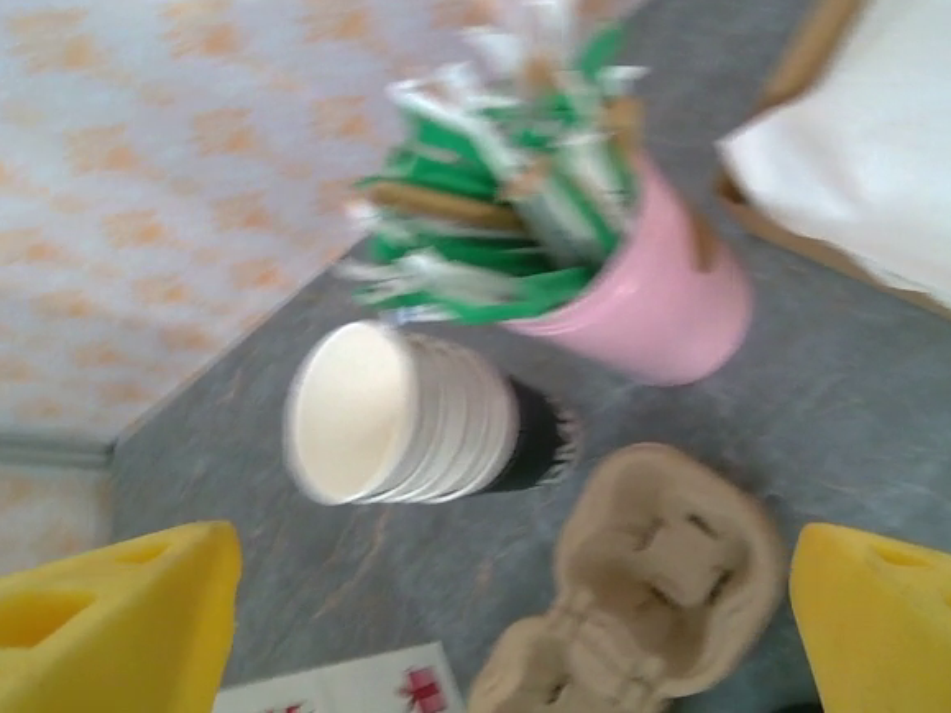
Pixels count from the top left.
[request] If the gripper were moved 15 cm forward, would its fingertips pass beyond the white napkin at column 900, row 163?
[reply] No
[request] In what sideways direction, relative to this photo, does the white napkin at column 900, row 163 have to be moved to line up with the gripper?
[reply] Left
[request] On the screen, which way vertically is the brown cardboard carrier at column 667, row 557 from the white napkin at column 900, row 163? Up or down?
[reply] Down
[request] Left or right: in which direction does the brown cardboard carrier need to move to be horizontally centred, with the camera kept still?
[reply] Left
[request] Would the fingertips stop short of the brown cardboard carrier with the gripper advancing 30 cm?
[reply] No
